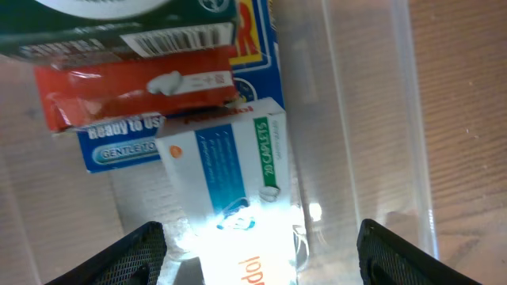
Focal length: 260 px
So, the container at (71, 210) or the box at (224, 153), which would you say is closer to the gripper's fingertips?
box

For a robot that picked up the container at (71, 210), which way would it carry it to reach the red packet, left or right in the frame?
right

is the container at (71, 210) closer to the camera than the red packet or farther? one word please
farther

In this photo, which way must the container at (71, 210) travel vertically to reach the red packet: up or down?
up

